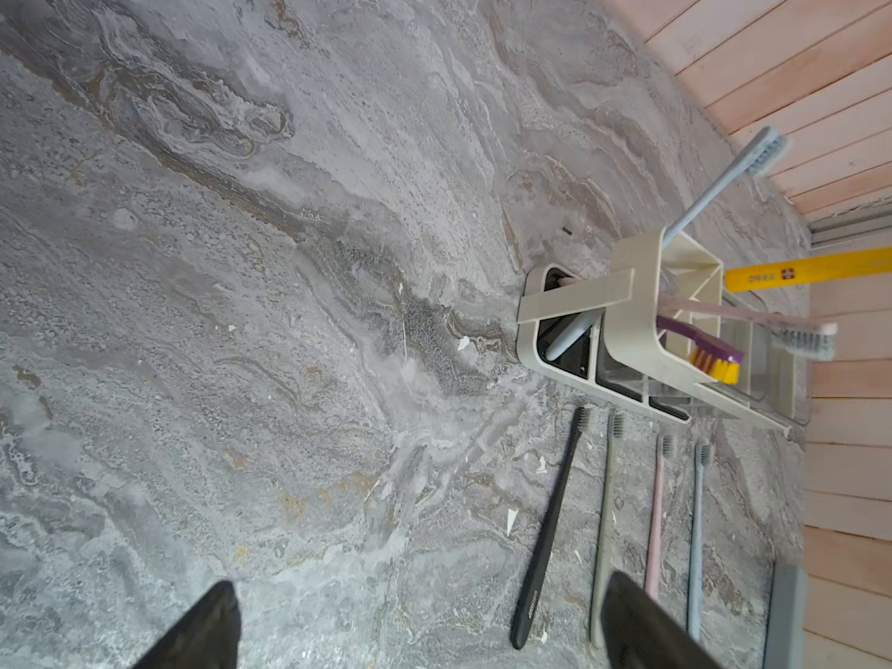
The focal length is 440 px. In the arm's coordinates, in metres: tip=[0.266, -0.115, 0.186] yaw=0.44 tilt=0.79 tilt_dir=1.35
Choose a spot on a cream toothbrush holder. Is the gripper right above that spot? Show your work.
Cream toothbrush holder: at (572, 295)
Spot straight below the gripper: (258, 480)
Error right in the image ≈ 0.195 m
Error up in the image ≈ 0.108 m
Image right, in the arm's axes = (cos(yaw), sin(yaw)) = (cos(0.44), sin(0.44)) = (0.905, 0.426)
Image up, in the arm's axes = (-sin(yaw), cos(yaw)) = (-0.426, 0.905)
Move = error right × image right + error up × image up = 0.195 × (0.905, 0.426) + 0.108 × (-0.426, 0.905) = (0.130, 0.181) m
Target = tip + move = (0.266, -0.115) + (0.130, 0.181) = (0.396, 0.066) m
Distance to move = √(0.130² + 0.181²) = 0.223 m
Lined up (within 0.02 m)? 0.223 ≥ 0.02, so no
